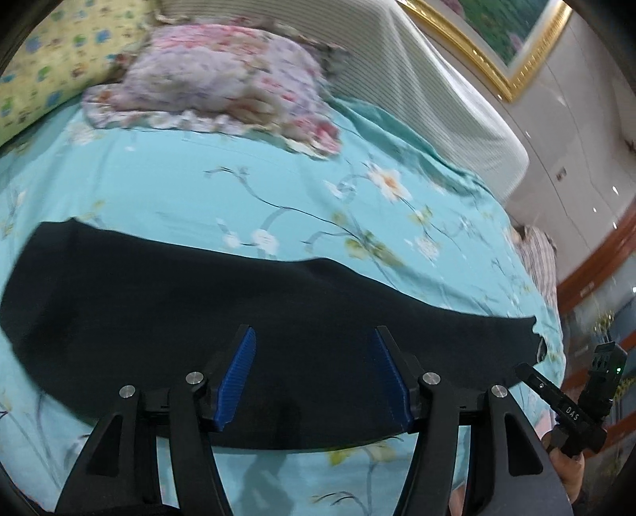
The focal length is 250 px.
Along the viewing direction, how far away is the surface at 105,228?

16.6 cm

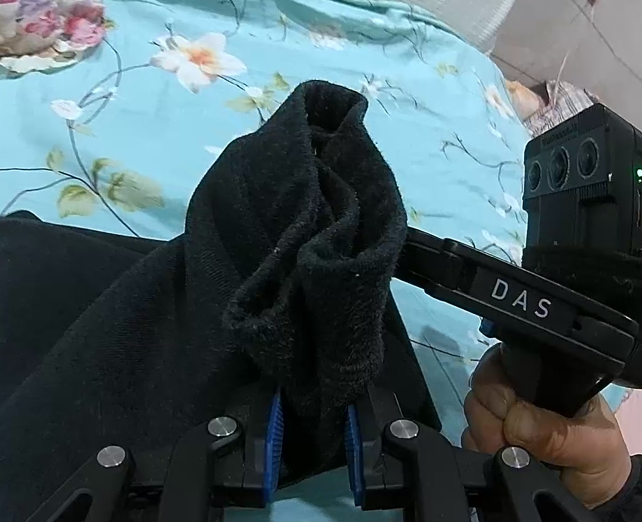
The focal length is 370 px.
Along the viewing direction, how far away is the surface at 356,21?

48.3 cm

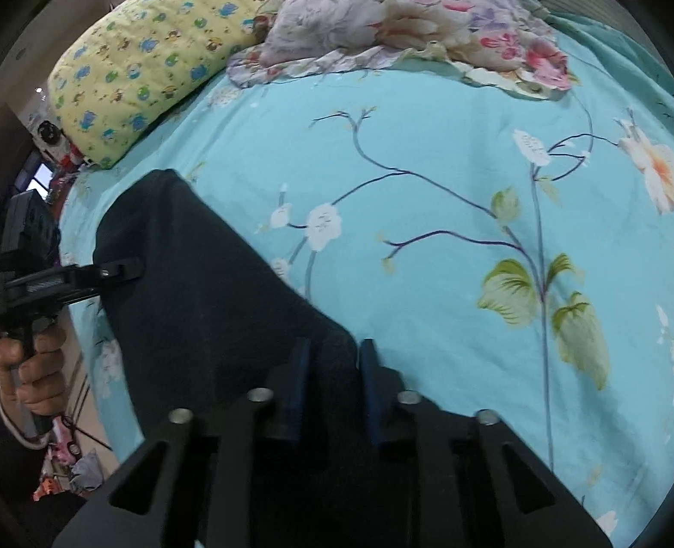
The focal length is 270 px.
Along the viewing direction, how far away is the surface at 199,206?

17.5 cm

